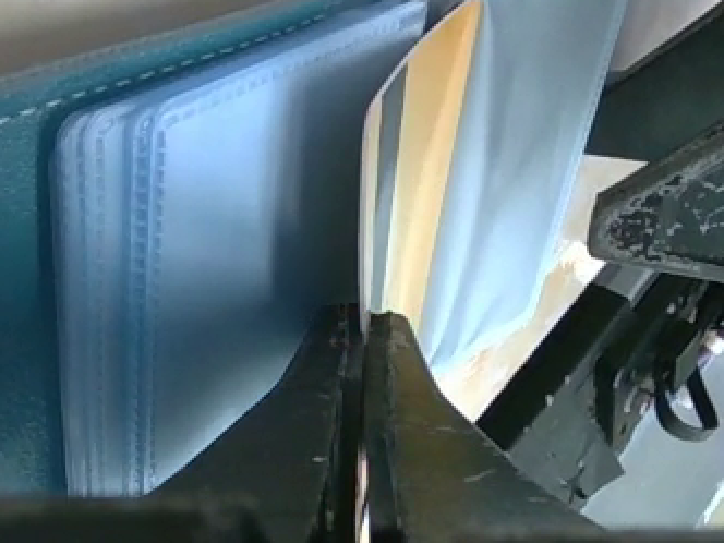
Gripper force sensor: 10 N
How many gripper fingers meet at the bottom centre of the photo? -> Two gripper fingers meet there.
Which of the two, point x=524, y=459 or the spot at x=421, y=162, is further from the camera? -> point x=524, y=459
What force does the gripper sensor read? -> 10 N
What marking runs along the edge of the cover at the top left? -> A line of pale stitching
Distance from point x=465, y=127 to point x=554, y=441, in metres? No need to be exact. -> 0.20
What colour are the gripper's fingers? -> Black or dark grey
